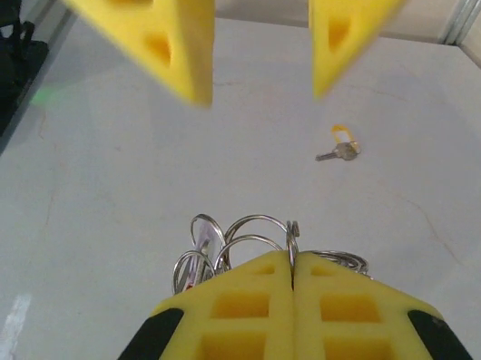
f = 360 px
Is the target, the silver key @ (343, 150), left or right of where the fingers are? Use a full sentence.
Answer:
Relative to my fingers, the silver key @ (343, 150) is on my right.
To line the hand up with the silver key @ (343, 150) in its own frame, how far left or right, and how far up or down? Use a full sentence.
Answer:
Aligning the claw with the silver key @ (343, 150) in the gripper's frame takes 60 mm right and 127 mm down.
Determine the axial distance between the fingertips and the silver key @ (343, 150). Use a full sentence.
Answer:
Along the tool axis, the silver key @ (343, 150) sits beyond the tool tip by 305 mm.
